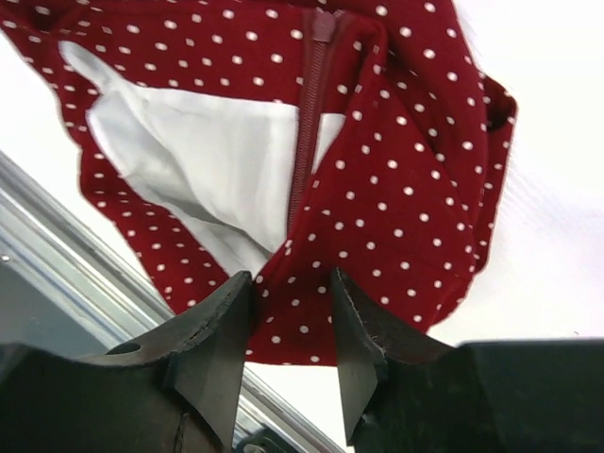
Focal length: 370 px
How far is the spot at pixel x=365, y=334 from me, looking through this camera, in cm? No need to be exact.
8 centimetres
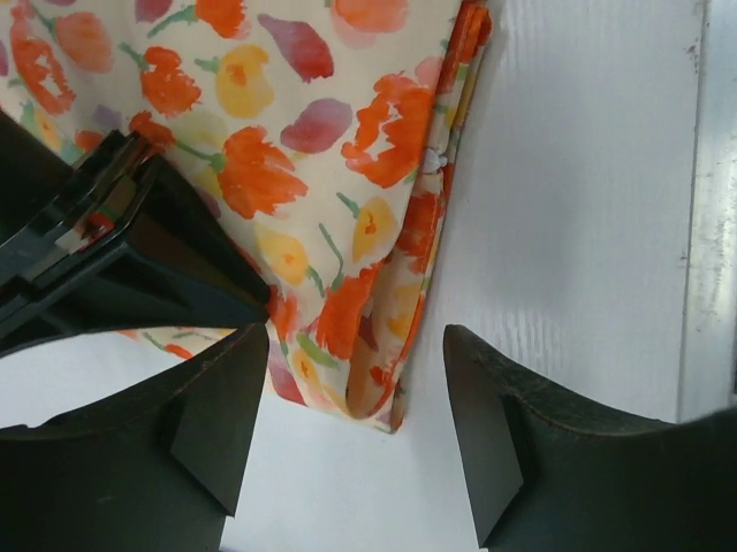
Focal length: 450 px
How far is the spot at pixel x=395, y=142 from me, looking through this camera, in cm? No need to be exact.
17 centimetres
